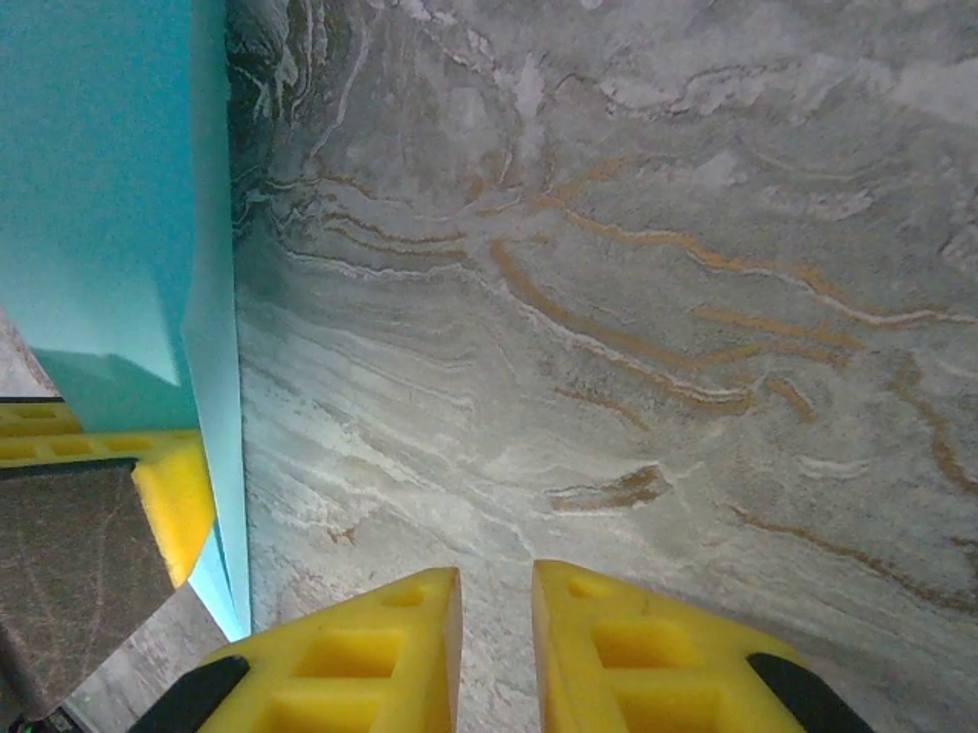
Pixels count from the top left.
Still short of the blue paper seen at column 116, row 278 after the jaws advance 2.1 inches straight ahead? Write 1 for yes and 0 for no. 1
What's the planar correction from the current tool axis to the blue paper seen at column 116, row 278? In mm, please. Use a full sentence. To line the gripper up with the blue paper seen at column 116, row 278 in its own frame, it should move 93 millimeters to the left and 29 millimeters up.
